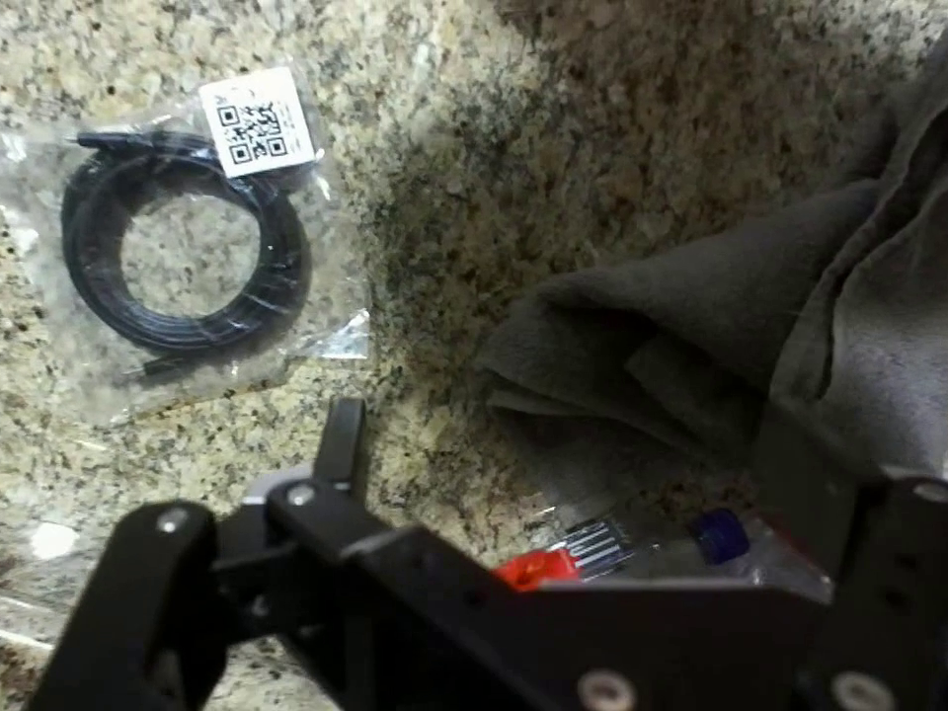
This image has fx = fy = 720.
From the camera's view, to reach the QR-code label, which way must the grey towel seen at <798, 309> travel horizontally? left
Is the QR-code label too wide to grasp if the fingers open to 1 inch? yes
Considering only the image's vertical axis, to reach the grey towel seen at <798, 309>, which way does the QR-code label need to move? down
